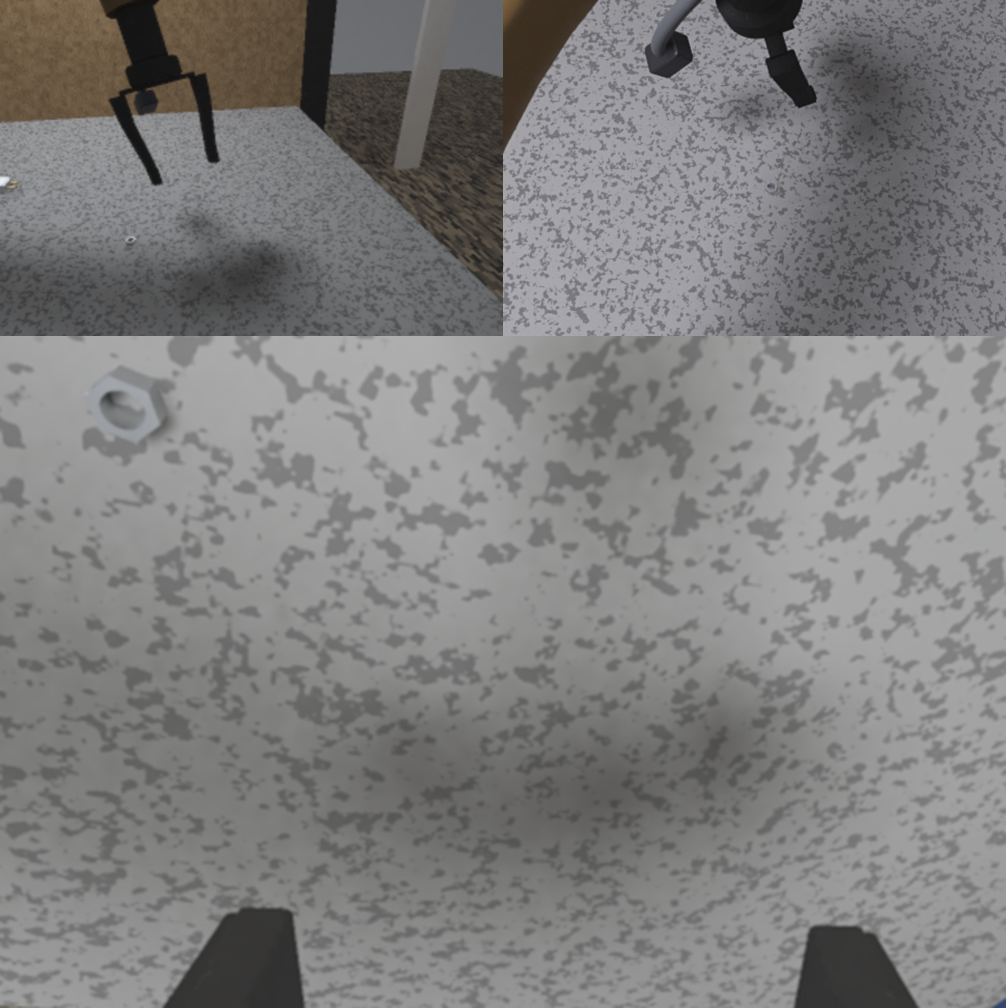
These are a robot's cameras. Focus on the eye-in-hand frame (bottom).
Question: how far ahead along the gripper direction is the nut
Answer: 3.3 inches ahead.

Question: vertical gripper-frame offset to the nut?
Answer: Should be 2.9 inches up.

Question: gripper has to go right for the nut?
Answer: No

